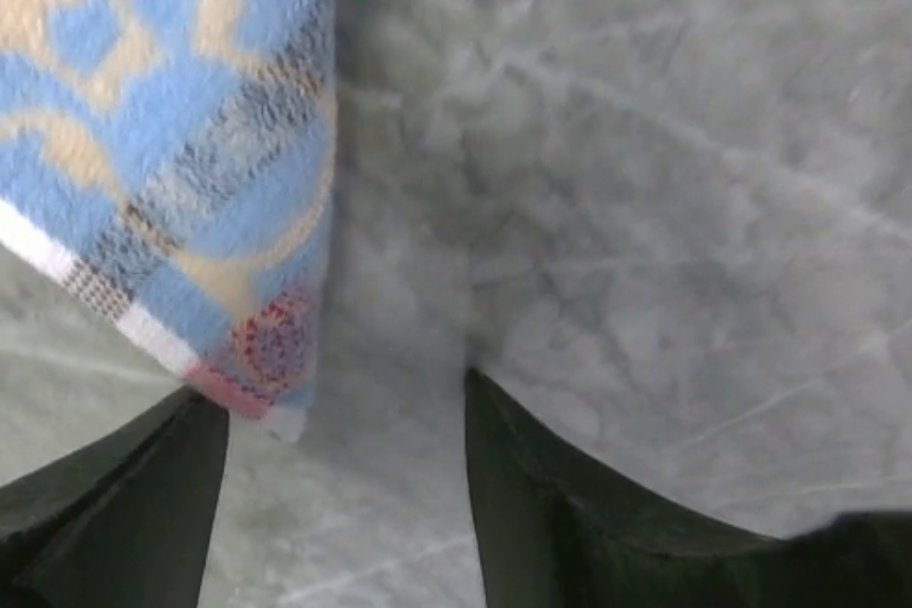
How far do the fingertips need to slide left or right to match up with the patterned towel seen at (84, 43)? Left by 35 mm
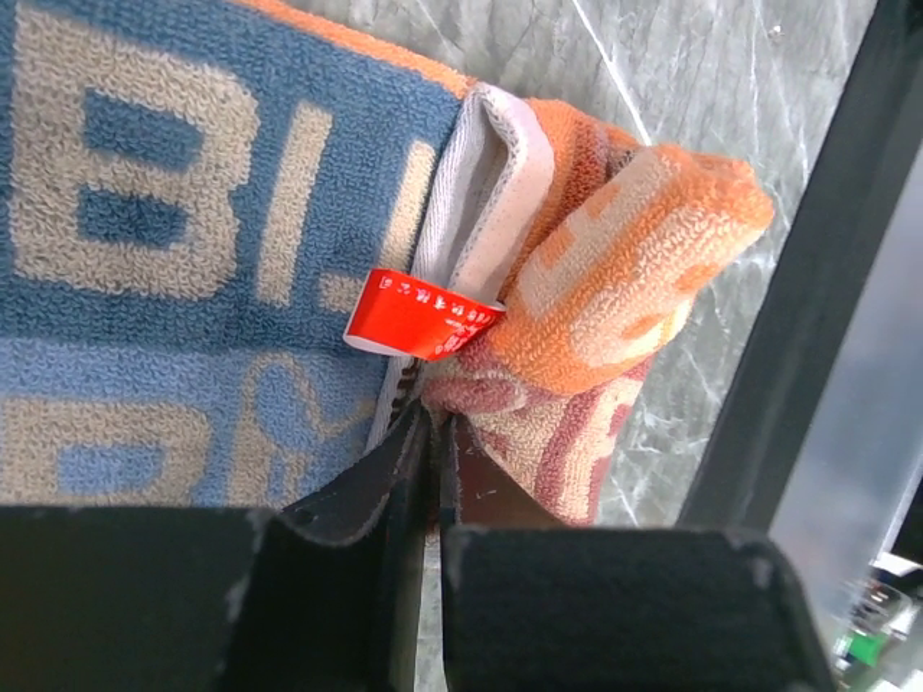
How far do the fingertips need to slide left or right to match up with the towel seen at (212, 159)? Left by 38 mm
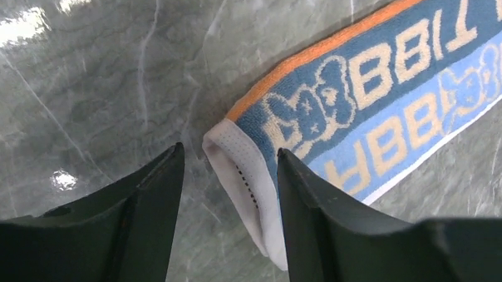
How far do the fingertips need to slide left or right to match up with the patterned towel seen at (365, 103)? Right by 90 mm
